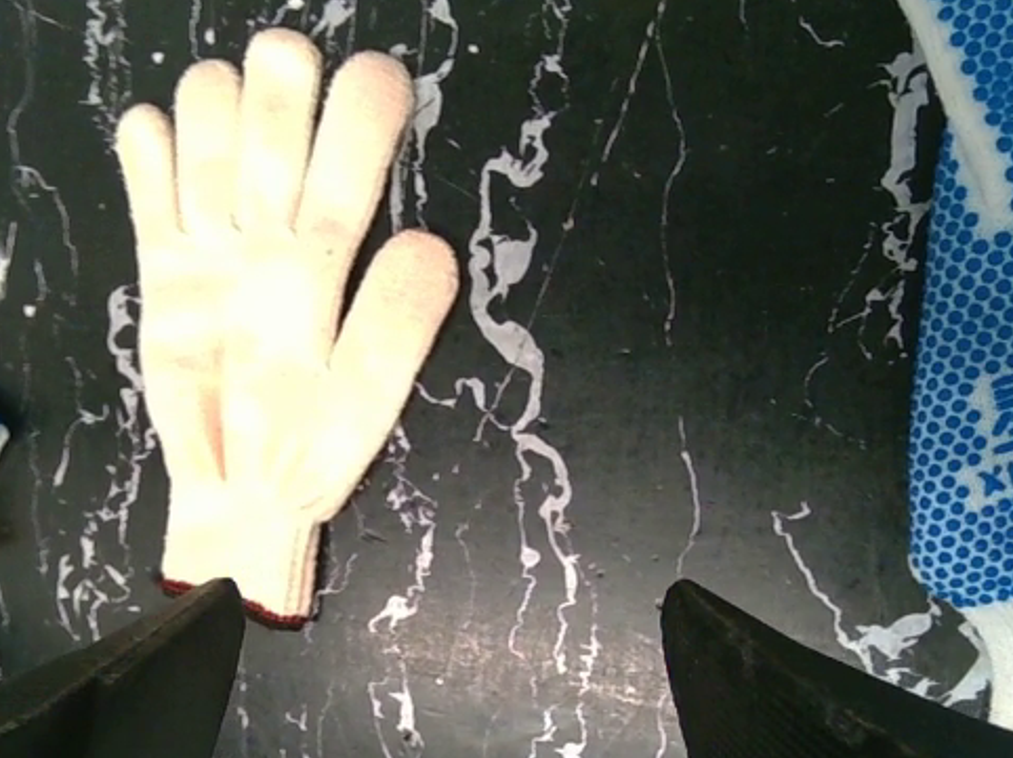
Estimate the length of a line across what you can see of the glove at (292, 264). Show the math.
True span ≈ 17.7 cm
Edges: (268, 32), (320, 525)
Apparent span = √((320 − 268)² + (525 − 32)²) = 496 px
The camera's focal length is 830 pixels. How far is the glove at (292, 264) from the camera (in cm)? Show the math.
Distance from the camera = focal length × true span ÷ apparent span = 830 × 17.7 ÷ 496 = 29.6 cm
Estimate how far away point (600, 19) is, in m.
0.246
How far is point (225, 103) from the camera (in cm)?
30.3
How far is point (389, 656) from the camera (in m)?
0.308
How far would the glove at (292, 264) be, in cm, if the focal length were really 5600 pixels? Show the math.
Distance from the camera = focal length × true span ÷ apparent span = 5600 × 17.7 ÷ 496 = 199.8 cm
